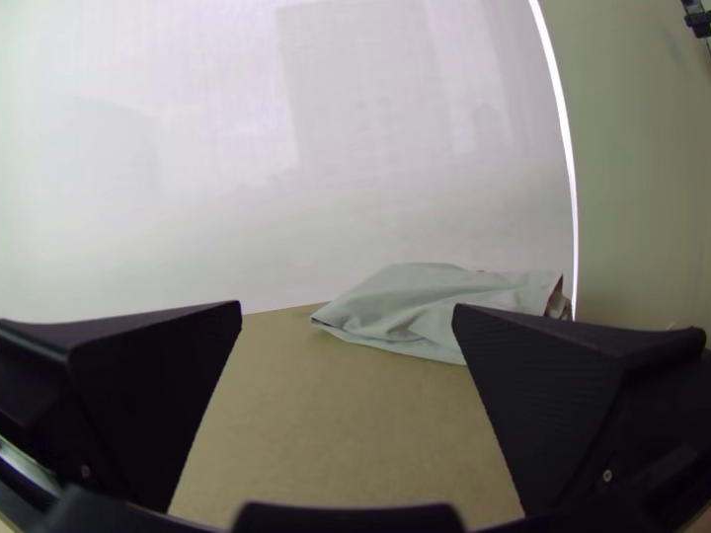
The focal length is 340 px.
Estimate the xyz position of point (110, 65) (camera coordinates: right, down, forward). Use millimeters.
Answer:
(-488, -379, 448)

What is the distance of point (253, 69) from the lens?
1.611ft

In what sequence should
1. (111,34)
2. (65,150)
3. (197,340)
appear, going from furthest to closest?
(65,150) > (111,34) > (197,340)

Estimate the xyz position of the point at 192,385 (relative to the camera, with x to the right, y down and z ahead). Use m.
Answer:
(-0.041, 0.032, 0.076)

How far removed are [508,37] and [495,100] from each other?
151mm

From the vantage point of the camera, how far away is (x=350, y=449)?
250 mm

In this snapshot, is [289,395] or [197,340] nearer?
[197,340]

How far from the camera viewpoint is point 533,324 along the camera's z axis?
0.226 ft

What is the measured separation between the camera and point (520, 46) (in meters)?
0.518

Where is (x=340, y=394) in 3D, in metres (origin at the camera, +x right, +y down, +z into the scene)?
(-0.015, 0.130, 0.326)

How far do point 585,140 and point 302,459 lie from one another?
724 mm

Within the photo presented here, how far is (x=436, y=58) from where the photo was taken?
0.514m

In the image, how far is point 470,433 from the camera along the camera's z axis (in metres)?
0.239

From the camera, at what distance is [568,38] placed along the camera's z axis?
0.477 meters

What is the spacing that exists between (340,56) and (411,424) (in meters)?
0.550

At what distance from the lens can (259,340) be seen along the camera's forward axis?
47.2cm

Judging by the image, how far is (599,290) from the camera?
2.089 ft

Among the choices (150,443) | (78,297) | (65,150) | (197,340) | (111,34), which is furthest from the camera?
(78,297)

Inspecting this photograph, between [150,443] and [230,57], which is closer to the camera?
[150,443]

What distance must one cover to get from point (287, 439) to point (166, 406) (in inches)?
9.42

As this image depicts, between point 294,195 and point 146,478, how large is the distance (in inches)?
21.01

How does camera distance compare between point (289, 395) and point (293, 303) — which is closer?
point (289, 395)

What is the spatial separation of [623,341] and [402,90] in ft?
1.888
